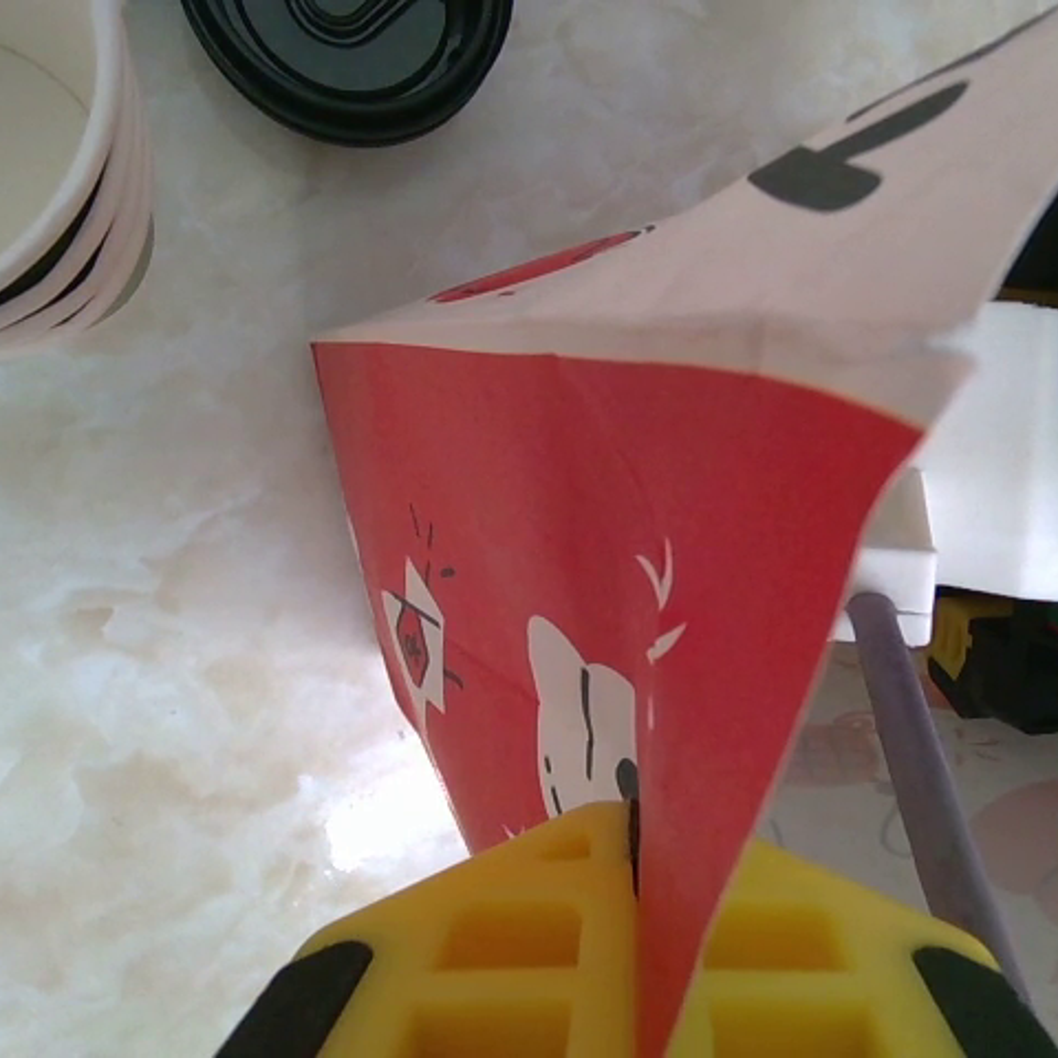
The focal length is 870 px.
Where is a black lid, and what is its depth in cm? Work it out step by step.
Position in the image: (349, 71)
Edge pixels: (223, 72), (488, 72)
Span in pixels = 488 - 223 = 265 px
True span ≈ 7.2 cm
Distance from the camera = focal length · true span / span in pixels = 870 · 7.2 / 265 = 23.6 cm
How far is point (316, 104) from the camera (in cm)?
24.0
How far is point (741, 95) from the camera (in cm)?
31.7
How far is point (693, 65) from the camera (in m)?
0.308
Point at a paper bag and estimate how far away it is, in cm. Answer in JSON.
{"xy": [618, 452], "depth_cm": 8.0}
